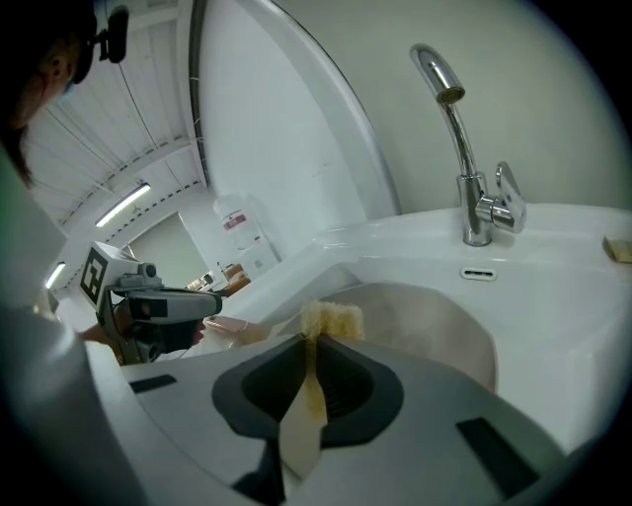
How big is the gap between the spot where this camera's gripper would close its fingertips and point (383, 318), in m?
0.226

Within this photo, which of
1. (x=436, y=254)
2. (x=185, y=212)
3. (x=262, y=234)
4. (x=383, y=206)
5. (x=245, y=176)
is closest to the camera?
(x=436, y=254)

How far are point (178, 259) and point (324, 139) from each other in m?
3.585

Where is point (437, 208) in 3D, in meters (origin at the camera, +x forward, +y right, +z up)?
(0.345, 0.356, 0.138)

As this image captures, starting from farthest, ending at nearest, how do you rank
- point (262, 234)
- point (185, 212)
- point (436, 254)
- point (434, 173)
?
point (185, 212)
point (262, 234)
point (434, 173)
point (436, 254)

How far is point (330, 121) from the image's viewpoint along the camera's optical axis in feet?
1.030

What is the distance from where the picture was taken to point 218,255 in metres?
2.878

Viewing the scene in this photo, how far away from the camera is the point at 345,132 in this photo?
339 mm

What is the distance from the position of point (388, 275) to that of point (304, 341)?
0.785 feet

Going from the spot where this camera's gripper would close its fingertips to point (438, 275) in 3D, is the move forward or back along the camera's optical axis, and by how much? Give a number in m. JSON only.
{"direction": "forward", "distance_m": 0.094}

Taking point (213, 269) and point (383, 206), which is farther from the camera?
point (213, 269)

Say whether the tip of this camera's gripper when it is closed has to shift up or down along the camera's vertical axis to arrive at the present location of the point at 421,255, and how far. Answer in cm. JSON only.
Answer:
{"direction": "up", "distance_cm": 5.4}

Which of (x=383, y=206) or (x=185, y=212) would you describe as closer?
(x=383, y=206)

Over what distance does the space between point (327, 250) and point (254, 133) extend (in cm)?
66.2

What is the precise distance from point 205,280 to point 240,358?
359.1cm

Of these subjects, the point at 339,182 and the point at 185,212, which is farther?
the point at 185,212

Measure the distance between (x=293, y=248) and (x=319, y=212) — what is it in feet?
1.307

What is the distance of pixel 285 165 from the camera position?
53.8 cm

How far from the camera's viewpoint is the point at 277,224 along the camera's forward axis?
90.1 cm

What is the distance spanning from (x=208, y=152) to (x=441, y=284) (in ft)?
8.335

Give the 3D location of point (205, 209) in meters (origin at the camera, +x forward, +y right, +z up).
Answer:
(2.732, -2.295, 1.012)

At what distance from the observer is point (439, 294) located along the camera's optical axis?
0.196m

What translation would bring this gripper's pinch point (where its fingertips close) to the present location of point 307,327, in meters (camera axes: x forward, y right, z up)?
(0.001, 0.003, -0.001)

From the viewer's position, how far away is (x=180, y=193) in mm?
2451

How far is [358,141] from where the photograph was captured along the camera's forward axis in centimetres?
36.7

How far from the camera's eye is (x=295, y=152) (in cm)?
45.8

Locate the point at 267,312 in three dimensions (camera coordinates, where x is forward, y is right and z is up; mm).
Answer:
(301, -98, -121)
